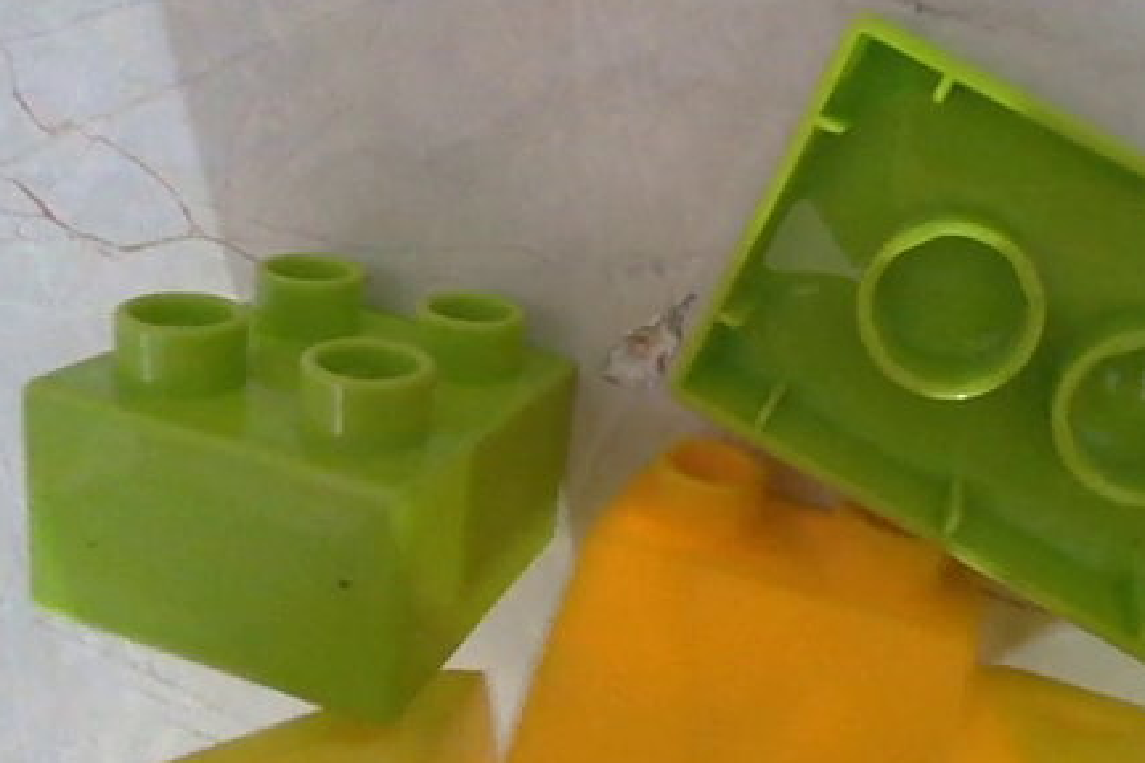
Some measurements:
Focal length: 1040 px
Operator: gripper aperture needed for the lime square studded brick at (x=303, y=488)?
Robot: about 44 millimetres
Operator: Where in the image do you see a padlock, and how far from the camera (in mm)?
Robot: I don't see any padlock in this image.
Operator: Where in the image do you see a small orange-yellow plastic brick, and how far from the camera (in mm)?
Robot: (x=727, y=674), 80 millimetres
